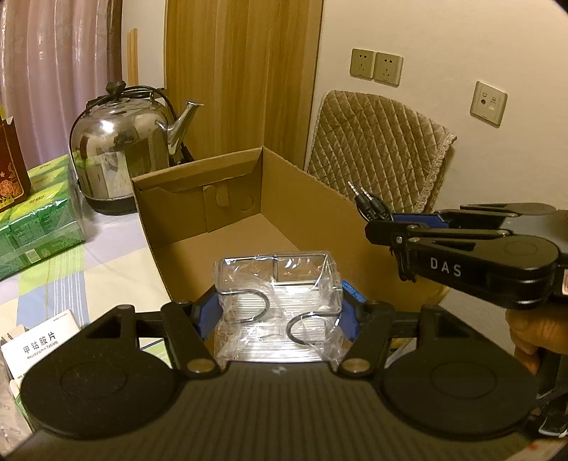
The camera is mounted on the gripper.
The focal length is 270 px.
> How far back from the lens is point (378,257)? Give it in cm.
Close to 28.4 centimetres.
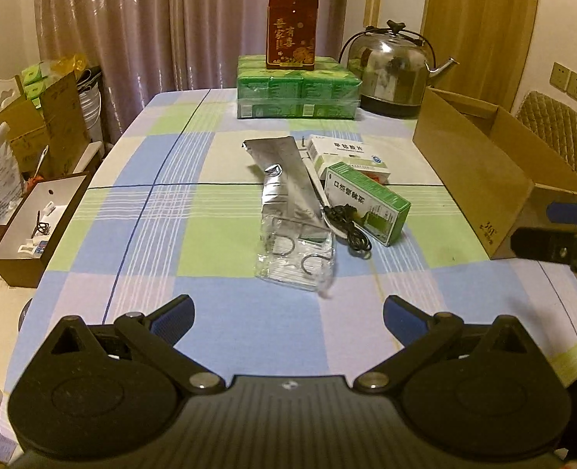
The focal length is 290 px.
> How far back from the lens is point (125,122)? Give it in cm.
Close to 141.1 centimetres.
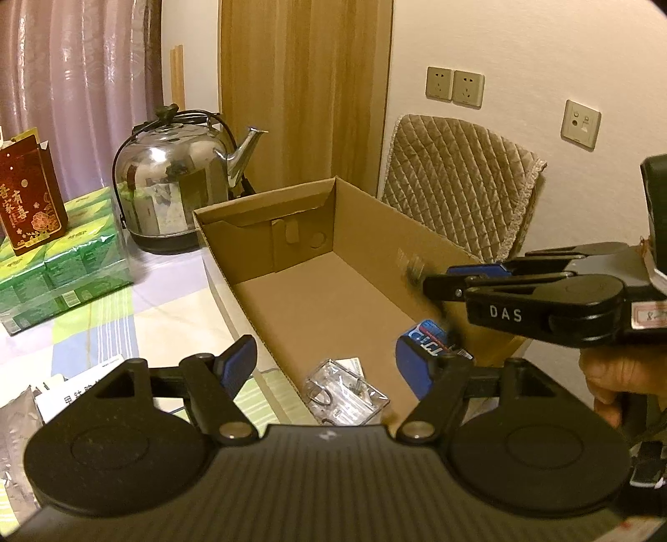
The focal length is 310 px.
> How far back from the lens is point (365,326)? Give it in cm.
Close to 38.6 centimetres.
